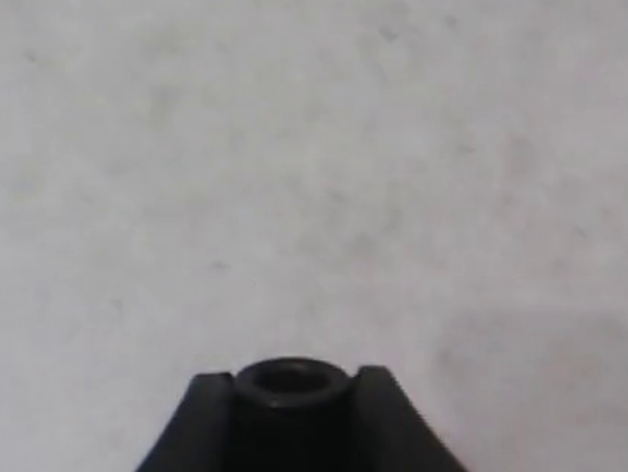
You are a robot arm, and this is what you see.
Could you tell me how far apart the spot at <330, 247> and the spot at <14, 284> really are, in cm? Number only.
8.9

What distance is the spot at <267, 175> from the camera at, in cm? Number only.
20.5

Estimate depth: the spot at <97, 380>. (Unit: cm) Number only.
20.6

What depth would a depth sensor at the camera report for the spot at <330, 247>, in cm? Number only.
20.2

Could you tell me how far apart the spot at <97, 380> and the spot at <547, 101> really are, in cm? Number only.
14.2

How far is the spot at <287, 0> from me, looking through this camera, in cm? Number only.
20.6

